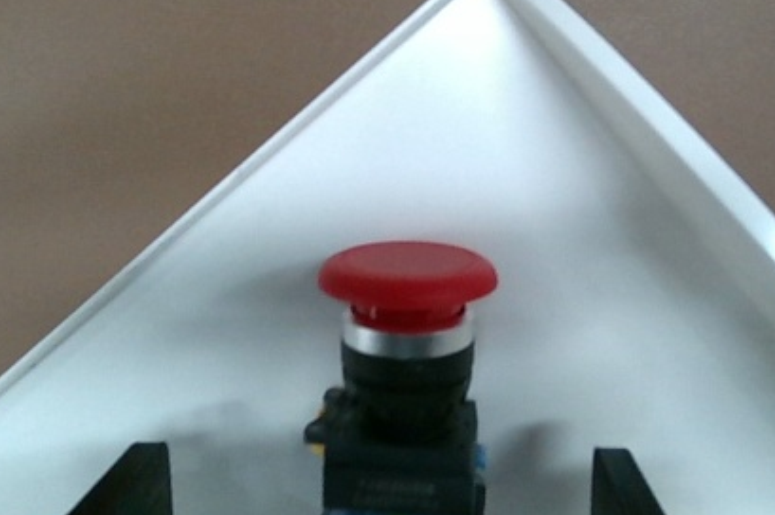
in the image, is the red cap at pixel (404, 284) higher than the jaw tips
Yes.

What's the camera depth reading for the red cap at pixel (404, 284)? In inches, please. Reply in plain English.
I'd say 6 inches.

